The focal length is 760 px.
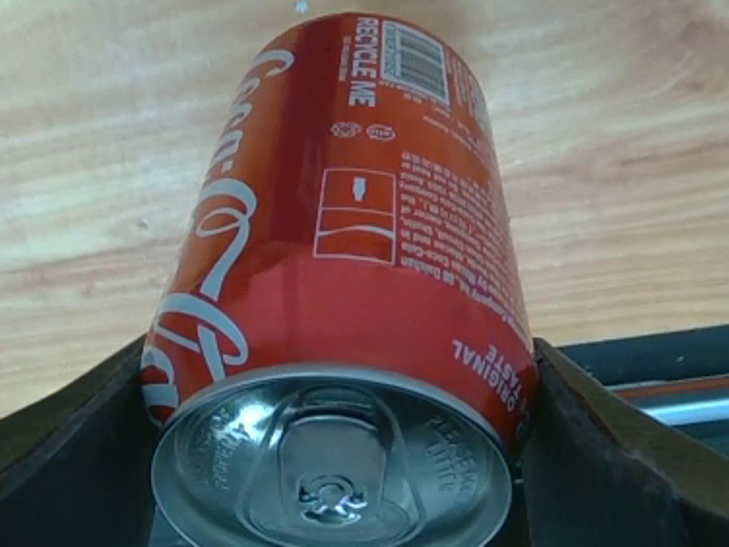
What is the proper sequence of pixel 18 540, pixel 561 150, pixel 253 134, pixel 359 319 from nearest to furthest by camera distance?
pixel 18 540
pixel 359 319
pixel 253 134
pixel 561 150

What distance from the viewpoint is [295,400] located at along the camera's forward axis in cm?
10.7

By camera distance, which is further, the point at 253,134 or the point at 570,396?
the point at 253,134

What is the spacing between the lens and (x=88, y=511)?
10.0 cm

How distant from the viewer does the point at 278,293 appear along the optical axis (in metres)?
0.109

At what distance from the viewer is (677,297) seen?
0.956 ft

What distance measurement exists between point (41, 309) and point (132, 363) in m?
0.203

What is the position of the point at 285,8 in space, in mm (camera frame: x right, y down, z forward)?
(-27, -90, 254)

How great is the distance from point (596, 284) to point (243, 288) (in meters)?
0.209

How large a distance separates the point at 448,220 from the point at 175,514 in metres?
0.065

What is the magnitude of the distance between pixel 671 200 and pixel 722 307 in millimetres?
51

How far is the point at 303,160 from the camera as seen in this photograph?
0.129 meters

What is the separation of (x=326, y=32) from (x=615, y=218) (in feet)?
0.514

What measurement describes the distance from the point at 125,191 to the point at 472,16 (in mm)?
142

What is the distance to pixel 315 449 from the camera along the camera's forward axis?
0.109 metres

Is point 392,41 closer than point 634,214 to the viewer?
Yes

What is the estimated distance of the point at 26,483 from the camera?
3.23 inches

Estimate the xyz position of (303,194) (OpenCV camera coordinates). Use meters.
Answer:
(-0.010, -0.013, 0.123)

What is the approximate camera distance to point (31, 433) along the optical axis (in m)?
0.096

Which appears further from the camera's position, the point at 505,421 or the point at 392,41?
the point at 392,41

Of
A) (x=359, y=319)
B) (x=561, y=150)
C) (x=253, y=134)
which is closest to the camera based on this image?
(x=359, y=319)

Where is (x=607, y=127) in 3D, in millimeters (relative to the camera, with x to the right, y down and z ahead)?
(87, -52, 265)

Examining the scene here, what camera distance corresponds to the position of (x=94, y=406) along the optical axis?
106 millimetres
